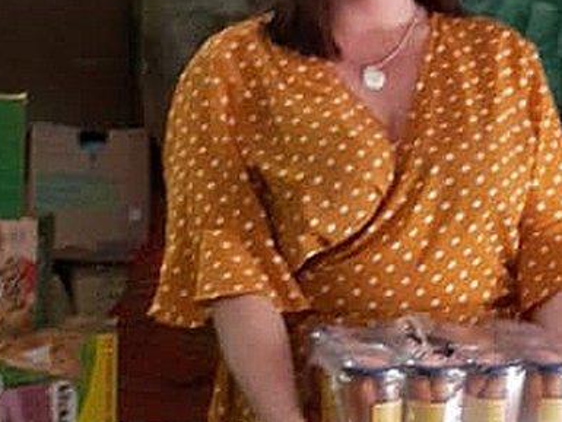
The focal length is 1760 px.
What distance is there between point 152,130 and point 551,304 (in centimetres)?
416

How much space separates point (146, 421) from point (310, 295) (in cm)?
278

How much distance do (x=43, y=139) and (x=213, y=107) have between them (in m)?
3.35

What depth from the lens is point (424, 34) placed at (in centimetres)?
178

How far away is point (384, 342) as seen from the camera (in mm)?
1626

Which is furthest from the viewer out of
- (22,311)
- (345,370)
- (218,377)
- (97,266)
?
(97,266)

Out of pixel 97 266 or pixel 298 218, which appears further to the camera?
pixel 97 266

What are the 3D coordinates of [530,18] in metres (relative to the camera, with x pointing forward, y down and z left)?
(4.63, -0.51, -0.66)

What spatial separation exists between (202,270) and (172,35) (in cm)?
403

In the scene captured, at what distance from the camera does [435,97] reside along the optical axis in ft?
5.69

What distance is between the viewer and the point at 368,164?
5.52 feet

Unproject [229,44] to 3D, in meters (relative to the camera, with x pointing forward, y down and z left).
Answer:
(1.76, -0.17, 0.05)

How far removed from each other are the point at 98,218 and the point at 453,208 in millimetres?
3457

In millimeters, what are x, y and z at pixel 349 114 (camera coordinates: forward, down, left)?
(1708, -93, -66)

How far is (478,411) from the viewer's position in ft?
5.09

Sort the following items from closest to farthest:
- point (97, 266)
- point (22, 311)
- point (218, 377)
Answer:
1. point (218, 377)
2. point (22, 311)
3. point (97, 266)

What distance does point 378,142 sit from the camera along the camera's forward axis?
170 cm

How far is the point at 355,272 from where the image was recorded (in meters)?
1.69

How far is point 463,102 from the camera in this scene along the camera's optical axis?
1.73 metres

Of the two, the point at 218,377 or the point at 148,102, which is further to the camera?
the point at 148,102

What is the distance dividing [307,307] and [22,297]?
1974mm

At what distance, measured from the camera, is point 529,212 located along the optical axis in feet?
5.71

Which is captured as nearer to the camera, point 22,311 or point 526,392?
point 526,392
